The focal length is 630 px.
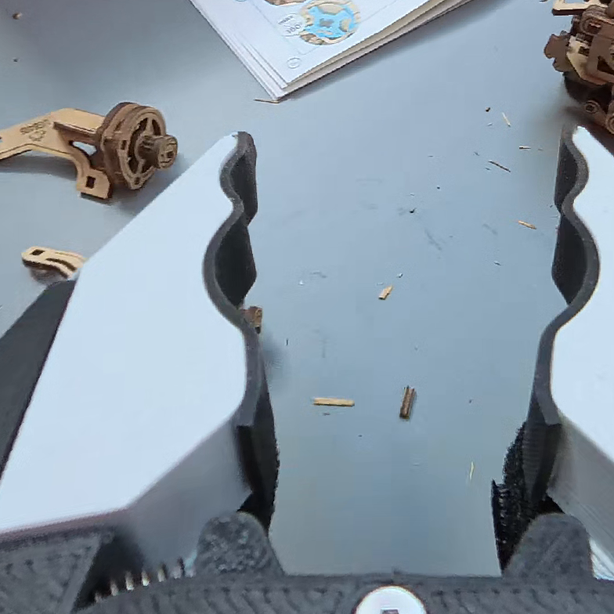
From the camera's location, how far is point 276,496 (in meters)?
0.191

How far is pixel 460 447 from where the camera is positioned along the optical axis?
19.8cm

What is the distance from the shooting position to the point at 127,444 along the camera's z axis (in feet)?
0.251

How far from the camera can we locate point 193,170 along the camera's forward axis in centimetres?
11.8

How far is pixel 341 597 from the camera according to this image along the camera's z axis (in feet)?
0.189

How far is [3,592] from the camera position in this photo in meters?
0.067

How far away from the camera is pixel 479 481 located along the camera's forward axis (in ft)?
0.638

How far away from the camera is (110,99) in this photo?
26.4 centimetres
